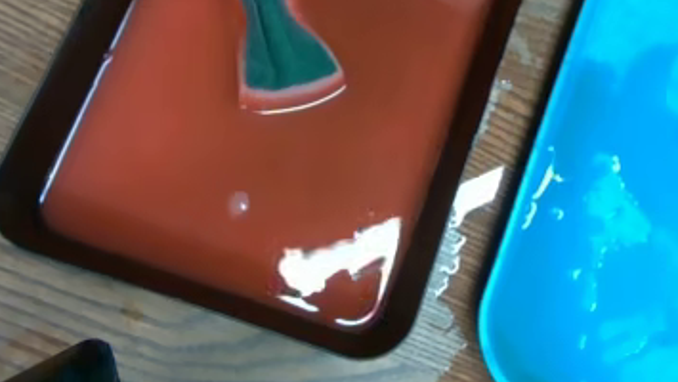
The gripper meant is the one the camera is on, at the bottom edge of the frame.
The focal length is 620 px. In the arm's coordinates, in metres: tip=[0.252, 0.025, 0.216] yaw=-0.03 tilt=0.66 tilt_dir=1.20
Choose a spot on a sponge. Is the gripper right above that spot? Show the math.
Sponge: at (293, 79)
Spot straight below the gripper: (305, 293)
Gap right in the picture ≈ -0.011 m
Gap up in the picture ≈ 0.101 m
Picture right, in the arm's axes = (cos(yaw), sin(yaw)) = (cos(-0.03), sin(-0.03)) = (1.000, -0.030)
Picture up, in the arm's axes = (-sin(yaw), cos(yaw)) = (0.030, 1.000)
Move = gap right × picture right + gap up × picture up = -0.011 × (1.000, -0.030) + 0.101 × (0.030, 1.000) = (-0.008, 0.101) m
Target = tip + move = (0.252, 0.025) + (-0.008, 0.101) = (0.244, 0.126) m
Length of the move = √((-0.008)² + 0.101²) = 0.101 m
Lined up (within 0.02 m)? 0.101 ≥ 0.02, so no
